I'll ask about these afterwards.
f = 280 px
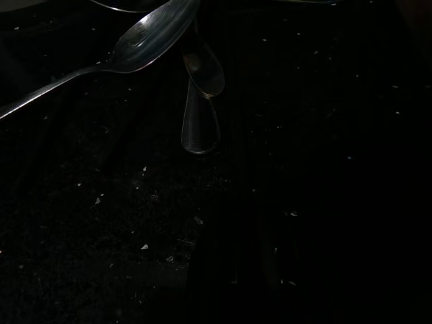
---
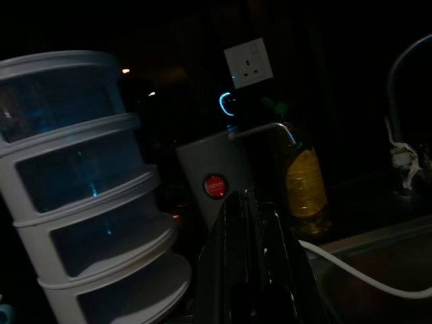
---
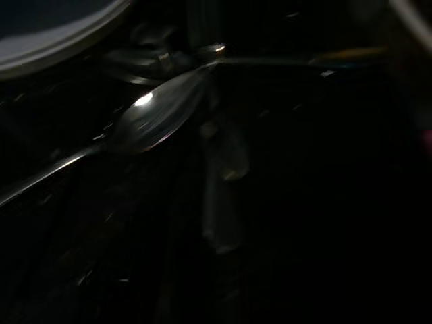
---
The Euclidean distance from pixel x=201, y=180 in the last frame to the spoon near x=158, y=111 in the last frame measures 0.038m.
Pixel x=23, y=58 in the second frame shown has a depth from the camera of 0.345m.
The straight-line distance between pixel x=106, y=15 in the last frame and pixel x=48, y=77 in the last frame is 0.073m.
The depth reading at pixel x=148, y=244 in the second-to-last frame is 0.419m.
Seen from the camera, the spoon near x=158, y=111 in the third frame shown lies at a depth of 0.129m.
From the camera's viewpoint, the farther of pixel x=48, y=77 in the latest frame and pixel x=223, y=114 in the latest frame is pixel x=48, y=77 in the latest frame.
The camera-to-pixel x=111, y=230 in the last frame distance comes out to 0.127m.
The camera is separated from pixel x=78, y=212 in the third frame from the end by 0.150m.
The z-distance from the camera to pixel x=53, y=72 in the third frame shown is 0.221m.
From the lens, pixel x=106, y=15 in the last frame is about 0.237m away.
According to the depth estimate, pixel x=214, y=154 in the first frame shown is 0.150m from the camera.
